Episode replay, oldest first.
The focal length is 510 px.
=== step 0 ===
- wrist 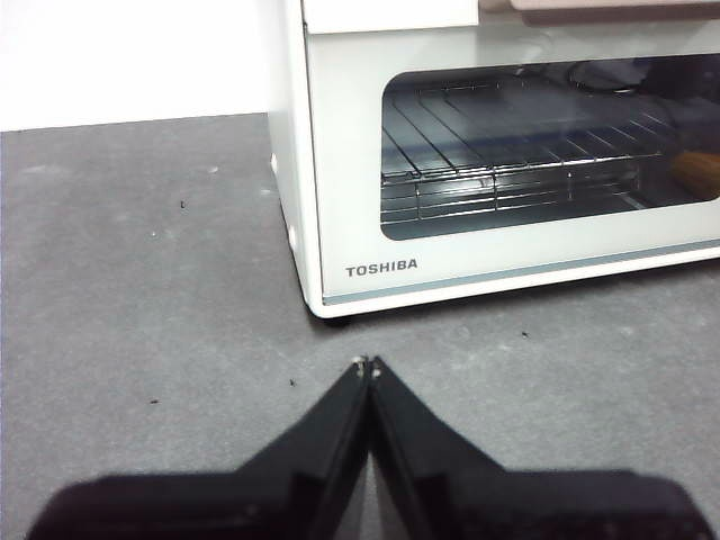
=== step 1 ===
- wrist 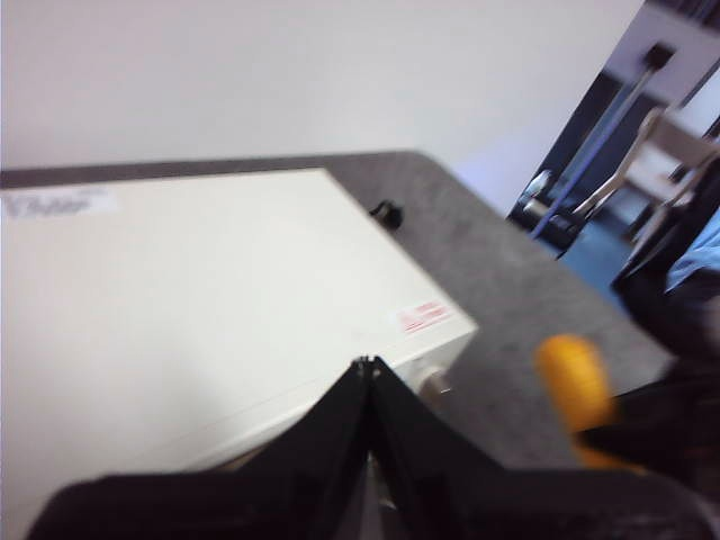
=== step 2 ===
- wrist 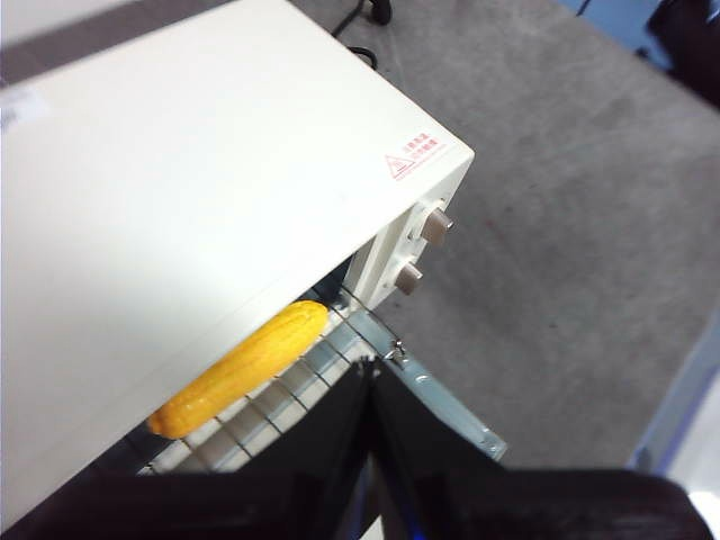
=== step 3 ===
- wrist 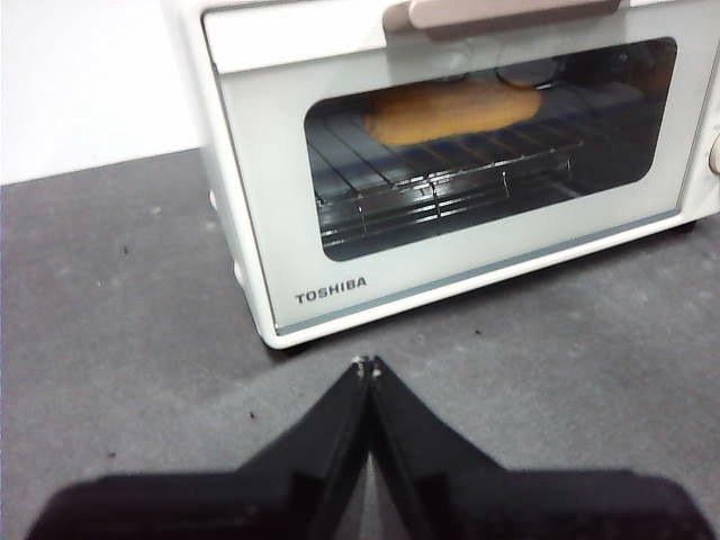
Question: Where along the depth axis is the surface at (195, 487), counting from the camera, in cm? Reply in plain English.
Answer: I'd say 5.5 centimetres.

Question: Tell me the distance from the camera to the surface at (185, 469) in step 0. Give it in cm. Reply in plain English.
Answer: Roughly 23.9 centimetres.

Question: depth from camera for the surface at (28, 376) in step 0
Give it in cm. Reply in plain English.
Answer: Around 28.9 centimetres.

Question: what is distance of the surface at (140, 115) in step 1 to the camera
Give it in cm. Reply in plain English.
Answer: It's 65.0 centimetres away.

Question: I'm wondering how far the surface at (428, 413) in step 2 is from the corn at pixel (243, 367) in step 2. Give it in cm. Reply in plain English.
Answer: That's roughly 24.7 centimetres.

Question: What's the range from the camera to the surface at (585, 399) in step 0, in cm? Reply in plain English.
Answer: I'd estimate 27.1 centimetres.

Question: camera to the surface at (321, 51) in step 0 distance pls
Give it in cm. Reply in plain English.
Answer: It's about 20.5 centimetres away.

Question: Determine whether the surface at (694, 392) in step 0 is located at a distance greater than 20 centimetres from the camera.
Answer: yes

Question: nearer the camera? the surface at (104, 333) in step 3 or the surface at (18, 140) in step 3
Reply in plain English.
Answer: I'd say the surface at (104, 333) in step 3.

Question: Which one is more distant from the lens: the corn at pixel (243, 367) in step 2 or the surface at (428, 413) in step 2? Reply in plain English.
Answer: I think the corn at pixel (243, 367) in step 2.

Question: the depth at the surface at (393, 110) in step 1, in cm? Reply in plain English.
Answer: The camera is 95.8 centimetres from the surface at (393, 110) in step 1.

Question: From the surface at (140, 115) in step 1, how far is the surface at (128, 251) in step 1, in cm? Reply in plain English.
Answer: ~42.6 centimetres

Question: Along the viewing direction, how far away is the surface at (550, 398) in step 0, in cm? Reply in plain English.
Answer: It's 27.2 centimetres away.

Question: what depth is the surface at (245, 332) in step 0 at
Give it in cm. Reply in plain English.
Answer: Estimated at 32.0 centimetres.

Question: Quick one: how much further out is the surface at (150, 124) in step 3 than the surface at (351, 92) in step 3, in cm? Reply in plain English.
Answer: 45.0 centimetres.

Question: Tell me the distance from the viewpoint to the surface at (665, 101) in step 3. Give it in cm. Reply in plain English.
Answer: Depth: 30.7 centimetres.

